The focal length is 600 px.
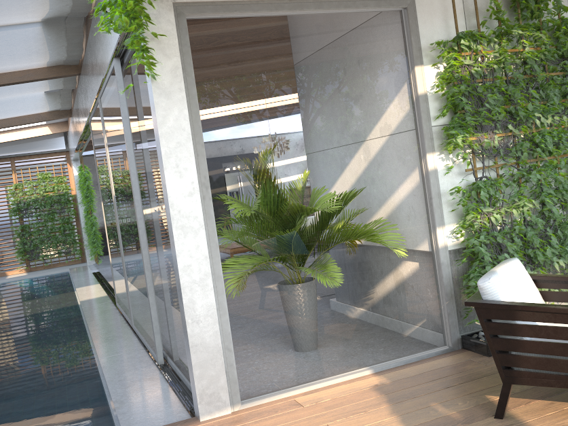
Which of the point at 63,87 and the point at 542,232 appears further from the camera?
the point at 63,87

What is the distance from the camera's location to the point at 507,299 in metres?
3.30

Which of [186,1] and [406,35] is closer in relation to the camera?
[186,1]

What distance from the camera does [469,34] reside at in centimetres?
437

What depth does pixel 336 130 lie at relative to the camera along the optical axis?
167 inches

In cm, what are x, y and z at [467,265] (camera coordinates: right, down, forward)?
(142, 40, 471)

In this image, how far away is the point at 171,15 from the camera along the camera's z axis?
3763 mm

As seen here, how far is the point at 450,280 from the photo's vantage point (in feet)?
14.9

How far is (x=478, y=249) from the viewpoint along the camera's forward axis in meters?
4.47

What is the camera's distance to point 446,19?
456 centimetres

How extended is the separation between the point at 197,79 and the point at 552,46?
2855 millimetres

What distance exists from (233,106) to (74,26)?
4.11m

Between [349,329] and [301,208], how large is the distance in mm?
933

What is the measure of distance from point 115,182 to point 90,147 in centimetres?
1153

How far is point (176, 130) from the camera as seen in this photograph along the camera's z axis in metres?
3.78

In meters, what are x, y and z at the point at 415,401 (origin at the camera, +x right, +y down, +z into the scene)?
(0.80, 1.14, 3.70)

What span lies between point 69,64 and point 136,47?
601cm

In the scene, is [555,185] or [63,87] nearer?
[555,185]

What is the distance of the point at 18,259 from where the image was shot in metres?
15.6

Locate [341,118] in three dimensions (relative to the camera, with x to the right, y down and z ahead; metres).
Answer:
(0.41, -0.67, 4.26)

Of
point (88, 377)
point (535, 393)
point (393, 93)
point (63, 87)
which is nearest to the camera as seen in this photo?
point (535, 393)

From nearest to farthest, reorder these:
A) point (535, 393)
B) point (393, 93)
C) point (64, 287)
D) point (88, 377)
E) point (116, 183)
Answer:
point (535, 393), point (393, 93), point (88, 377), point (116, 183), point (64, 287)

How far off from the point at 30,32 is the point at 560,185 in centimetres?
595
